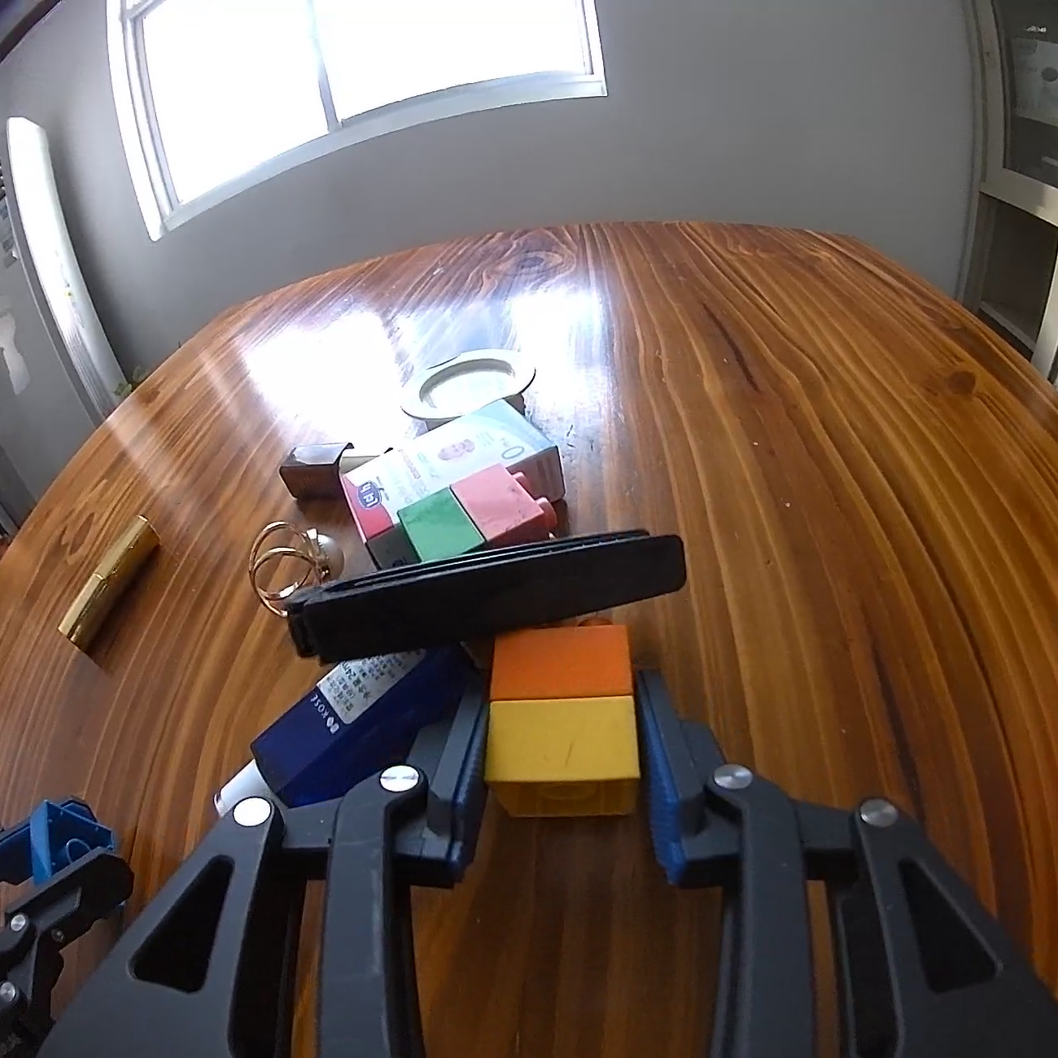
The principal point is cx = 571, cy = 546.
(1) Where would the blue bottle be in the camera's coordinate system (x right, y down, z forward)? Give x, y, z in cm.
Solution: (-5.4, 4.3, 11.7)
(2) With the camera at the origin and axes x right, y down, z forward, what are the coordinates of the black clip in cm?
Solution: (-1.6, 0.8, 11.5)
